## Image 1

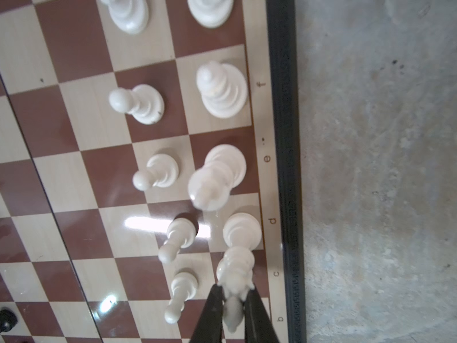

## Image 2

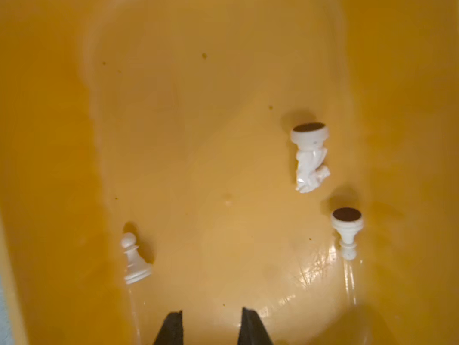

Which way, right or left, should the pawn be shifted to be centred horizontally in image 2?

left

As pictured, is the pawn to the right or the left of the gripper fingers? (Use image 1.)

left

